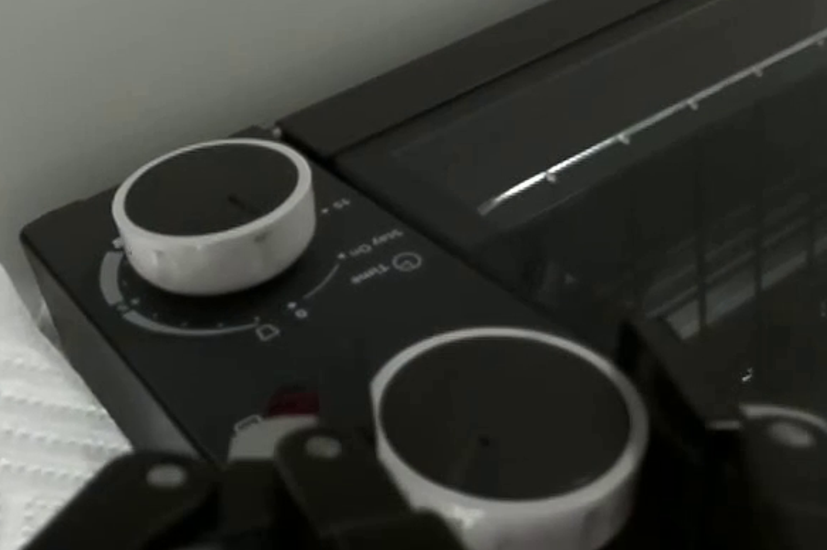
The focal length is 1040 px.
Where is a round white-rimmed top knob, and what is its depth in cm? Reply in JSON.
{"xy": [217, 201], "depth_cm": 21.4}
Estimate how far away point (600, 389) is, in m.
0.155
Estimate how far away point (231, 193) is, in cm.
21.6
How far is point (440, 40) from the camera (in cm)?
32.8
